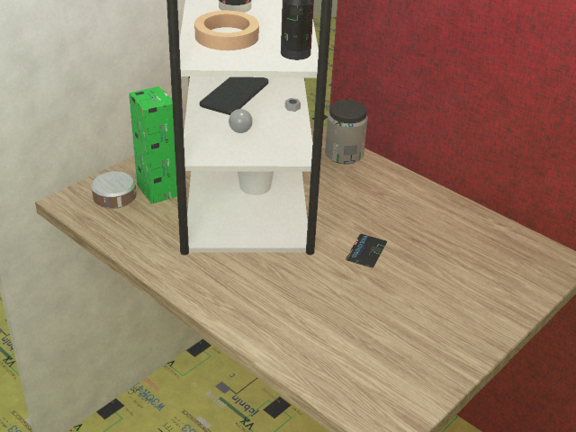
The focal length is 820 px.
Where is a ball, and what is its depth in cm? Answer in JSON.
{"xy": [240, 121], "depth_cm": 143.9}
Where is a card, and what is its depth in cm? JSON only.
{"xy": [366, 250], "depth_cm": 151.0}
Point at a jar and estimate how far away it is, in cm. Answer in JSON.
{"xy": [346, 131], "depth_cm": 168.9}
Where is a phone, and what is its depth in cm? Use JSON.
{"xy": [233, 94], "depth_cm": 156.7}
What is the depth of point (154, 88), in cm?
154.4
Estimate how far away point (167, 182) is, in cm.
159.3
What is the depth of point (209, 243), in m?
1.494
